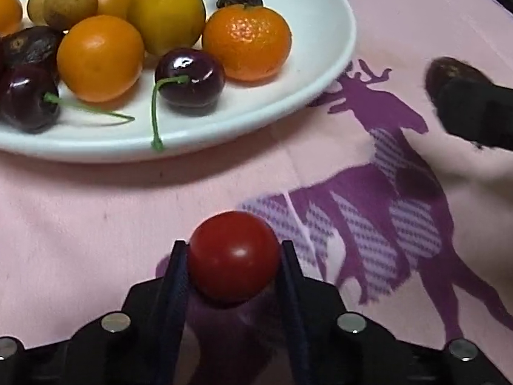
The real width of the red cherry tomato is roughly 2.8 centimetres.
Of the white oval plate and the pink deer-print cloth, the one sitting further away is the white oval plate.
